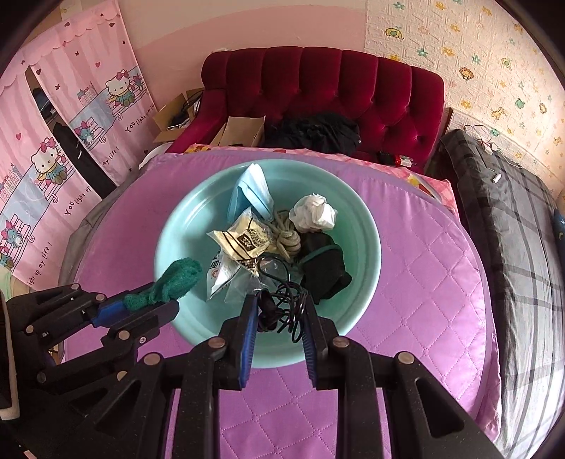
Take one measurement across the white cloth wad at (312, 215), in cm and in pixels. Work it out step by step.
Real span ~ 5.5 cm
Opposite edges: (299, 200), (326, 231)
Apparent span = sqrt((326 - 299)**2 + (231 - 200)**2) = 41 px
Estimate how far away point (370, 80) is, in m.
0.710
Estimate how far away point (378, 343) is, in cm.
25.1
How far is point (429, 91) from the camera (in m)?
0.632
